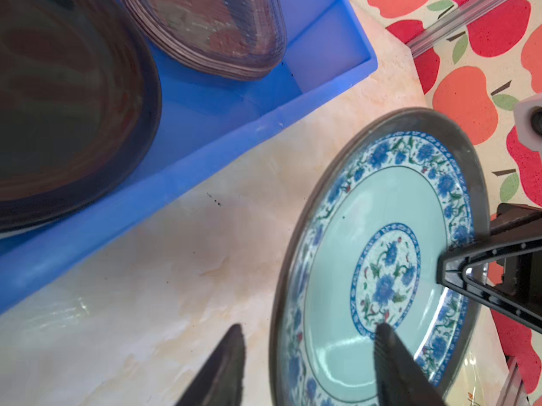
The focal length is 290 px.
Which half of the frame is the worse place to drop a tool that must not touch the part of the round blue-and-white floral plate at (x=396, y=205), left or right?
Answer: right
If the photo were rotated a quarter turn counterclockwise, would the round blue-and-white floral plate at (x=396, y=205) end up nearer the top or bottom?
Answer: top
